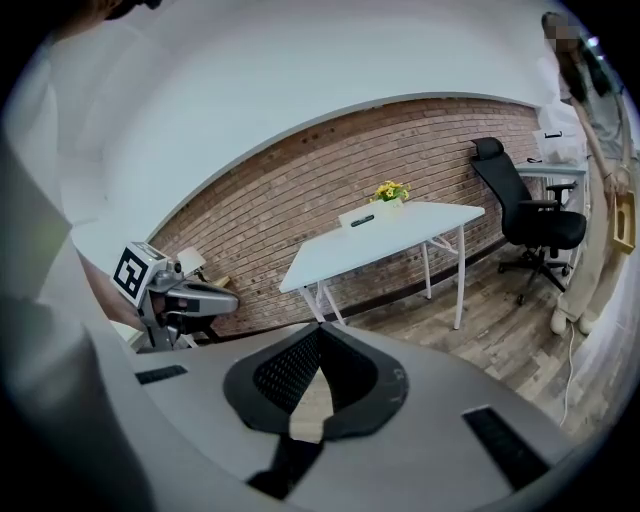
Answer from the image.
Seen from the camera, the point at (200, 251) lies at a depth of 1126 mm.
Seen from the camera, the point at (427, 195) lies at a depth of 914 mm.
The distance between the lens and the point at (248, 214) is 1012 mm.
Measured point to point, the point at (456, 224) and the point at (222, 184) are 1361 mm apart.
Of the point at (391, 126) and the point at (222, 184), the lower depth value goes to the point at (391, 126).
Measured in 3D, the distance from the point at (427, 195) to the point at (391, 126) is 539 mm.
